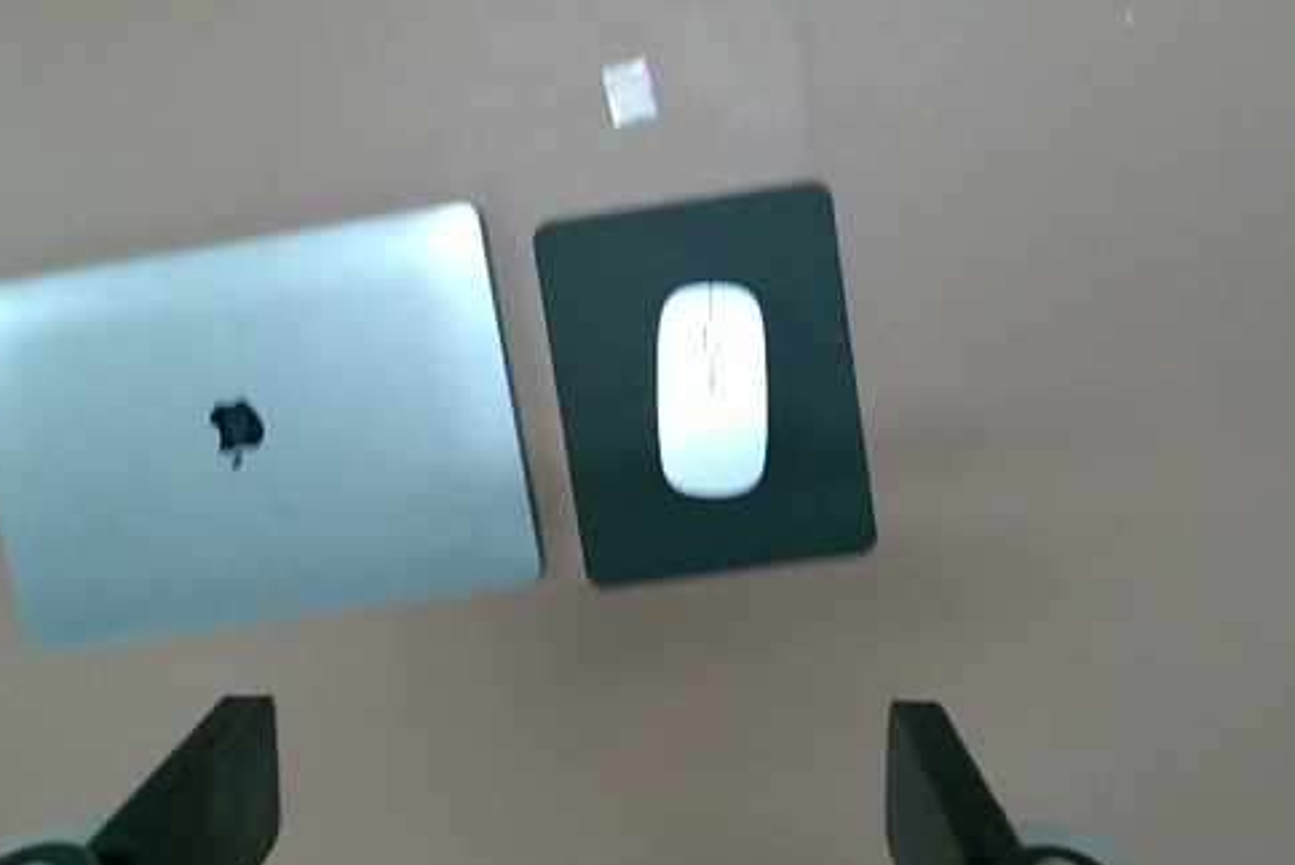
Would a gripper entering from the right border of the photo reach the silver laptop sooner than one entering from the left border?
no
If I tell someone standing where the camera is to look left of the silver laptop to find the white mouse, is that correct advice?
no
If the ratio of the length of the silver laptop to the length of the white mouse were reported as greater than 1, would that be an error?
no
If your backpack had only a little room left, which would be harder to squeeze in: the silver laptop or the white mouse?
the silver laptop
